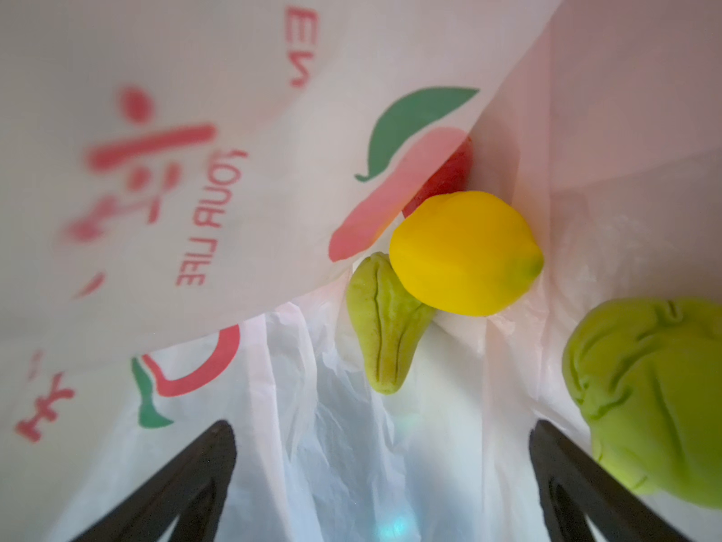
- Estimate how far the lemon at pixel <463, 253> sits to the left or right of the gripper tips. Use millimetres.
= right by 42
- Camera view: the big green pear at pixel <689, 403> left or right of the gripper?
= right
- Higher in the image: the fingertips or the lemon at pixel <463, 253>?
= the lemon at pixel <463, 253>
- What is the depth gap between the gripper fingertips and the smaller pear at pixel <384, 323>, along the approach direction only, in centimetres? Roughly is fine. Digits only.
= 10
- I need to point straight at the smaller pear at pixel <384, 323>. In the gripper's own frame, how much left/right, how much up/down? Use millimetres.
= right by 6 and down by 37
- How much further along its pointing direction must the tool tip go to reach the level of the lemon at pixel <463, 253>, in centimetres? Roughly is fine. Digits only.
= 7
